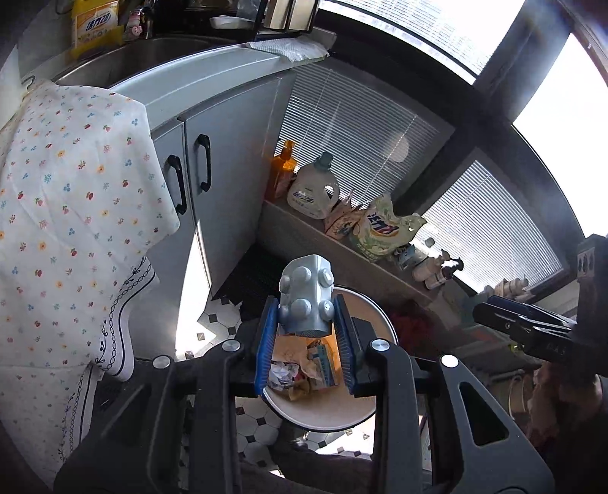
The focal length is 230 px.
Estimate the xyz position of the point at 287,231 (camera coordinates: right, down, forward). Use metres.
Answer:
(-0.064, -0.048, 0.926)

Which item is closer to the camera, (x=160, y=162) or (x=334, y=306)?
(x=334, y=306)

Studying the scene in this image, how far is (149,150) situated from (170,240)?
0.228 m

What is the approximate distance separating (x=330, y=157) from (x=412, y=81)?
344mm

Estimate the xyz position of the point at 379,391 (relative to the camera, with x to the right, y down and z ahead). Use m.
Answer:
(0.024, 0.048, 0.061)

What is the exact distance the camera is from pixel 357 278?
961 millimetres

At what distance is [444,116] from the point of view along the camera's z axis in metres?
0.479

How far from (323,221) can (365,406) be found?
26.00 inches

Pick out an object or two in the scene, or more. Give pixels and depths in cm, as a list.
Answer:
- grey studded block [306, 300]: 10.7 cm

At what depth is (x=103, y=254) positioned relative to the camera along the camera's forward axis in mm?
182

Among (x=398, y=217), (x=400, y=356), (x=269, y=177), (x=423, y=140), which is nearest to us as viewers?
(x=400, y=356)

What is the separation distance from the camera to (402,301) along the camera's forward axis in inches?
36.79

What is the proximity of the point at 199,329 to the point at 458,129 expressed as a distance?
1183 millimetres

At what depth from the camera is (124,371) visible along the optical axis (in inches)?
9.59

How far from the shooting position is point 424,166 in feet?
2.042

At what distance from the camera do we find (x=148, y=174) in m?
0.205

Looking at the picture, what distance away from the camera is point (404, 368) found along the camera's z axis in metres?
0.061
